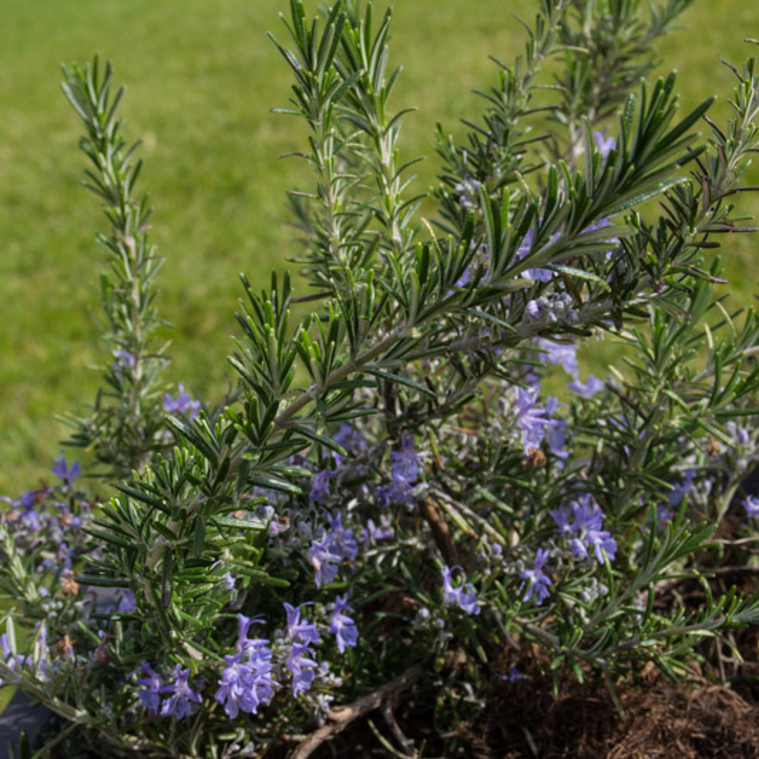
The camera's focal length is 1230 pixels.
Query: How far into the scene is the purple flower at pixel (247, 674), counting from the camera? Round it.
Result: around 0.41 m
Query: Along whichever side is longest, how long is the purple flower at pixel (247, 674)? Round it.
Result: around 0.03 m
